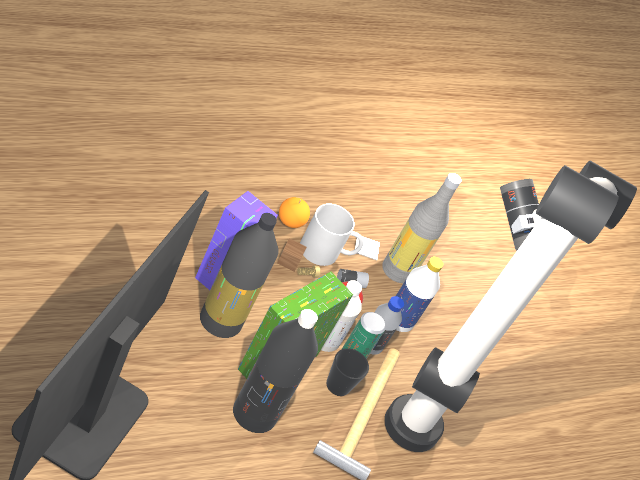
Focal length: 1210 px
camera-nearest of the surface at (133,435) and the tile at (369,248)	The surface at (133,435).
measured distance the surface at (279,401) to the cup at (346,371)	25 centimetres.
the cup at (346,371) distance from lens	239 centimetres.
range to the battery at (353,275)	255 centimetres.
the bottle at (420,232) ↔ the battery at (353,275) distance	17 centimetres.
